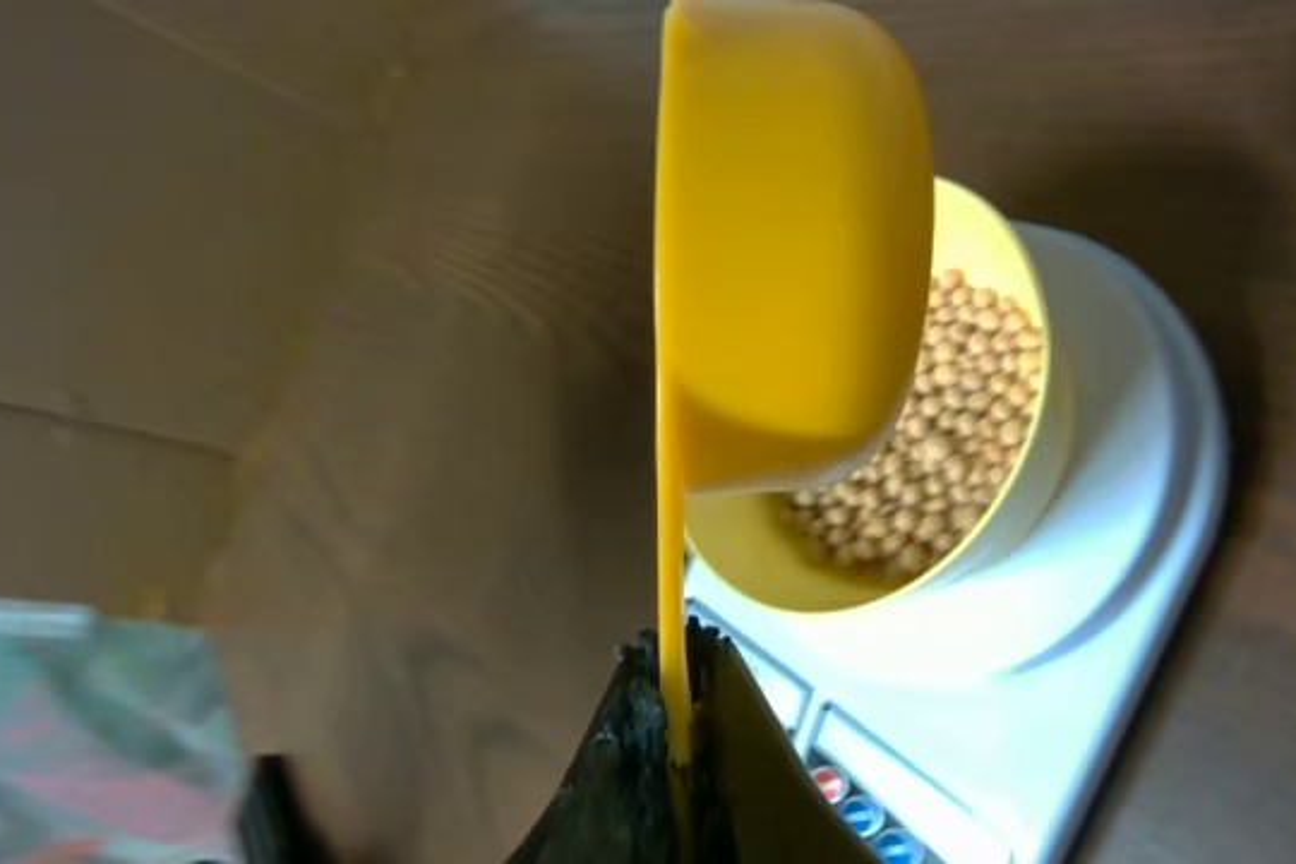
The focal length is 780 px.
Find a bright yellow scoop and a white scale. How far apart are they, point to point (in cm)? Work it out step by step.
Bright yellow scoop: at (795, 152), depth ≈ 8.9 cm
White scale: at (956, 692), depth ≈ 21.9 cm
Gap across the image ≈ 12.6 cm
Depth gap = 21.9 - 8.9 = 13.0 cm
Distance = sqrt(gap across the image^2 + depth gap^2) = sqrt(12.6^2 + 13.0^2) = 18.1 cm
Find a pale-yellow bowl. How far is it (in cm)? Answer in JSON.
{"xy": [742, 538], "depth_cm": 23.0}
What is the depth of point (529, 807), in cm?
37.8
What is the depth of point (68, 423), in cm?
76.8
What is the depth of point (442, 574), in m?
0.497
